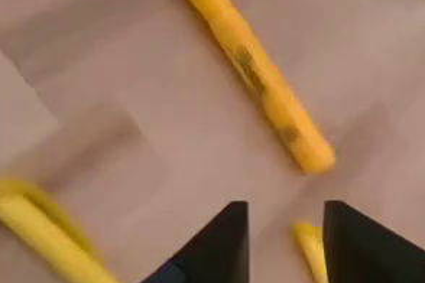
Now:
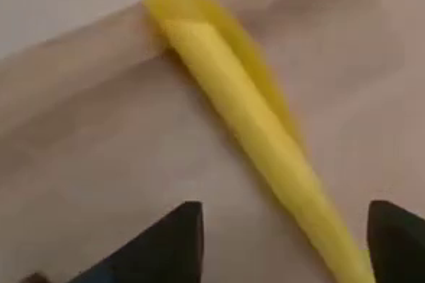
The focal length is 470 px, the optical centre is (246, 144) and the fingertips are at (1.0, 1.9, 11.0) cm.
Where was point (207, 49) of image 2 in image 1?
[20, 216]
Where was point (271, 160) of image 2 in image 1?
[80, 280]
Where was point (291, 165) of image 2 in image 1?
[96, 281]
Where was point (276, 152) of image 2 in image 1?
[83, 273]
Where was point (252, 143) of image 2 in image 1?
[65, 271]
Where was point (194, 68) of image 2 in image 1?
[14, 228]
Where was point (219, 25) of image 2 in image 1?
[27, 195]
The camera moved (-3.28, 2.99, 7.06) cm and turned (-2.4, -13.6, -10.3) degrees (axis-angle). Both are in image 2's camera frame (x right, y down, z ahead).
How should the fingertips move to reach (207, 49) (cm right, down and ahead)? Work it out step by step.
Match in image 1: (20, 216)
Lens distortion: small
With the camera's turn undone = (20, 216) rotated by (2.4, 13.6, 10.3) degrees = (139, 163)
Disparity in y = 163 − 49 = 114 px
Pixels from centre = 163 − 144 = 19 px
Depth = (focal length × move down − pixels from centre × move ahead) ÷ disparity = (470 × 2.99 − 19 × 7.06) ÷ 114 = (1405.3 − 134.14) ÷ 114 = 1271.16 ÷ 114 = 11.2 cm
Right of the camera = (x − centre x) × depth ÷ focal length = (207 − 246) × 11.2 ÷ 470 = -0.9 cm
Down from the camera = (y − centre y) × depth ÷ focal length = (49 − 144) × 11.2 ÷ 470 = -2.3 cm
Offset = (right, down, depth) − fingertips = (-0.9, -2.3, 11.2) − (1.0, 1.9, 11.0) = (-1.9, -4.2, 0.2) cm
Between the fingers? no
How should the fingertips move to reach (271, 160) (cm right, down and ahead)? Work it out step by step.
Match in image 1: (80, 280)
Lens distortion: small
With the camera's turn undone = (80, 280) rotated by (2.4, 13.6, 10.3) degrees = (180, 232)
Disparity in x = 180 − 271 = -91 px
Pixels from centre = 180 − 246 = -66 px
Depth = (focal length × move right − pixels from centre × move ahead) ÷ disparity = (470 × (-3.28) − (-66) × 7.06) ÷ (-91) = (-1541.6 − (-465.96)) ÷ (-91) = -1075.64 ÷ (-91) = 11.8 cm
Right of the camera = (x − centre x) × depth ÷ focal length = (271 − 246) × 11.8 ÷ 470 = 0.6 cm
Down from the camera = (y − centre y) × depth ÷ focal length = (160 − 144) × 11.8 ÷ 470 = 0.4 cm
Offset = (right, down, depth) − fingertips = (0.6, 0.4, 11.8) − (1.0, 1.9, 11.0) = (-0.4, -1.5, 0.8) cm
Between the fingers? maybe
